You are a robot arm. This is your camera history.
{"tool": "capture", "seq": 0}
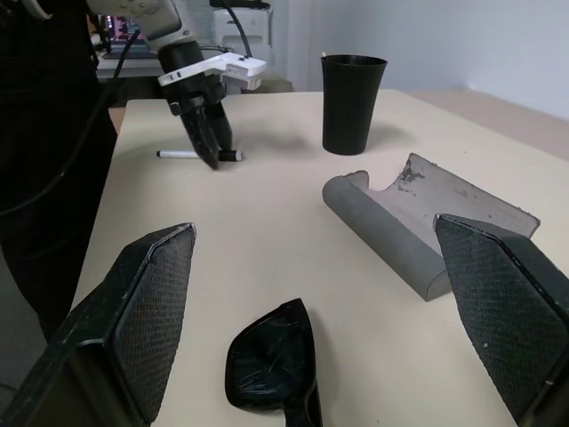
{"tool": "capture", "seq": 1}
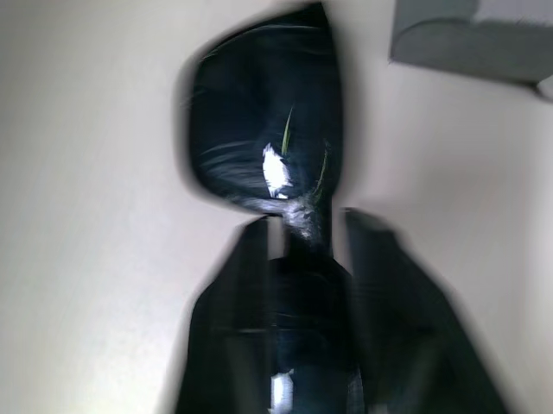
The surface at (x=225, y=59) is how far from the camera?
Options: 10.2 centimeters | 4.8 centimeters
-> 10.2 centimeters
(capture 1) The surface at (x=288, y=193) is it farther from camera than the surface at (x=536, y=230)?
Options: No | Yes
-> No
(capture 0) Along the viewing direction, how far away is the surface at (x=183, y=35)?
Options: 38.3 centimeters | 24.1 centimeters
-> 38.3 centimeters
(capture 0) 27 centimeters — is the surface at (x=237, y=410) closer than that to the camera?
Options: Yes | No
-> Yes
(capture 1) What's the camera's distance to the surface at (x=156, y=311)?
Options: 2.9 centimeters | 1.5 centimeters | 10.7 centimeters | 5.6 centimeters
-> 10.7 centimeters
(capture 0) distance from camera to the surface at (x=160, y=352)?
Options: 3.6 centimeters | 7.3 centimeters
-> 7.3 centimeters
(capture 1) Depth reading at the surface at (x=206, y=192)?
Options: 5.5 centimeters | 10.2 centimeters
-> 10.2 centimeters
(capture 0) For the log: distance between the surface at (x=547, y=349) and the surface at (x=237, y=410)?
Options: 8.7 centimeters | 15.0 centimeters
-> 15.0 centimeters
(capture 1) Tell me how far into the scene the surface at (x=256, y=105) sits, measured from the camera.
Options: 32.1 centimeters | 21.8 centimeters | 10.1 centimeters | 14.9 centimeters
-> 10.1 centimeters
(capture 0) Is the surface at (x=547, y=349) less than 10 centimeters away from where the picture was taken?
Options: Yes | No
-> Yes
